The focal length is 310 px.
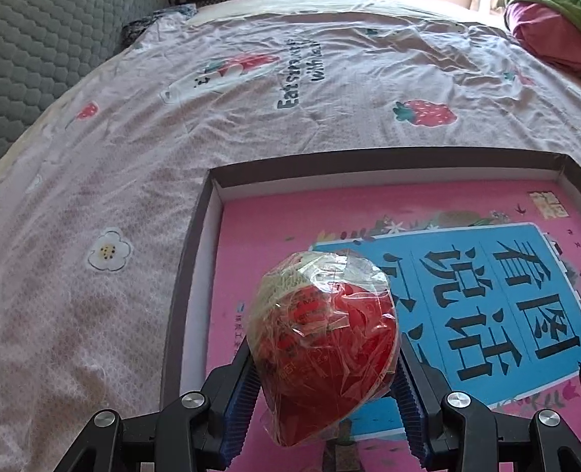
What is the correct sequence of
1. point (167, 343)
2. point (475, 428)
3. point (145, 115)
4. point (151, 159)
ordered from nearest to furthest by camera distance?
point (475, 428), point (167, 343), point (151, 159), point (145, 115)

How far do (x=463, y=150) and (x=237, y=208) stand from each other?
0.171 m

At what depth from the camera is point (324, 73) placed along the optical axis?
36.0 centimetres

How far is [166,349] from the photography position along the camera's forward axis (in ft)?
0.407

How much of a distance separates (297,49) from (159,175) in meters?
0.323

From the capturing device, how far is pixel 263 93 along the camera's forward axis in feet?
1.092

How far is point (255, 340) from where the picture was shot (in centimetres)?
9.2

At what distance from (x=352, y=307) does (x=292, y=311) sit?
0.056 ft

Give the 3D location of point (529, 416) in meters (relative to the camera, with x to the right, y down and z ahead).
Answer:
(0.113, 0.087, 0.099)

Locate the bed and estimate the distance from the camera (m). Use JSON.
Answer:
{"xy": [80, 266], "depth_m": 0.186}

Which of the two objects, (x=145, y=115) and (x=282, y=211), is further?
(x=145, y=115)

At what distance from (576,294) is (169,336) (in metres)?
0.238

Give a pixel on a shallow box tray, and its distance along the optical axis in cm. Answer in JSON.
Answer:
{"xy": [385, 164], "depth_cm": 21.1}

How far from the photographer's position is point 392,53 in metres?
0.414

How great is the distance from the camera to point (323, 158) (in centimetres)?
20.9

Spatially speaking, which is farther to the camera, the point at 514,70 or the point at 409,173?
the point at 514,70

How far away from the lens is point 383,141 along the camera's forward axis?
263 millimetres

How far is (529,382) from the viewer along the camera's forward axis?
0.363 feet

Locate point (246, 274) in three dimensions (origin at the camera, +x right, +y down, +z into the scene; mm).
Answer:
(-26, 22, 181)
